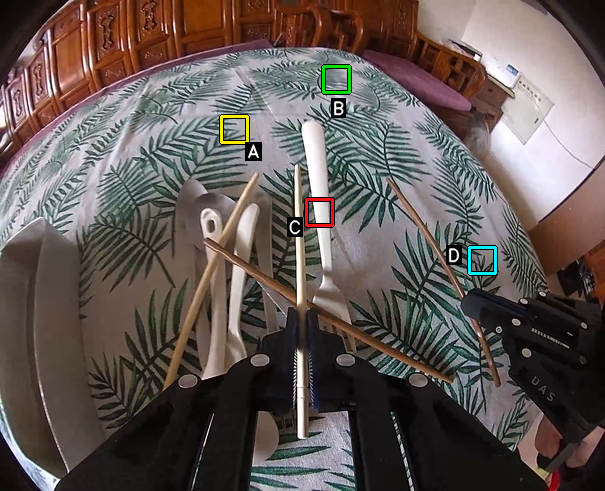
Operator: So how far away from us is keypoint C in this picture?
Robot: I'd say 136 millimetres.
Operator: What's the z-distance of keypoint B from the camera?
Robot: Keypoint B sits about 315 millimetres away.
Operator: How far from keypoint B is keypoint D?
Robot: ~360 millimetres
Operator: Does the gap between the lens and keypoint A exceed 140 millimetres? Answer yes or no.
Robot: yes
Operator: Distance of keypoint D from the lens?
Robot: Around 186 millimetres.
